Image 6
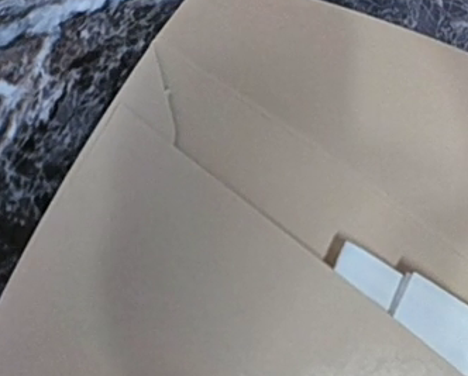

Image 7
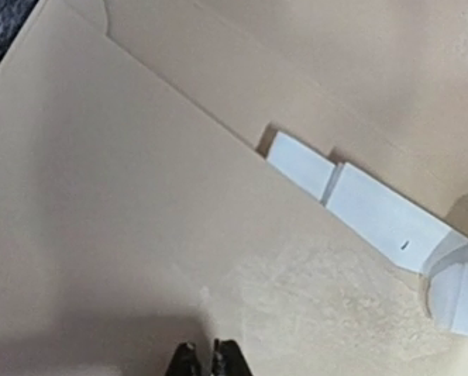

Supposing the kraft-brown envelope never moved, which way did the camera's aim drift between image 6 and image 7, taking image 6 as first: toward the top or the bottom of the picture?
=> the bottom
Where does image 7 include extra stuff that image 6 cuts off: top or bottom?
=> bottom
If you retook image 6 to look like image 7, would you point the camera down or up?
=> down
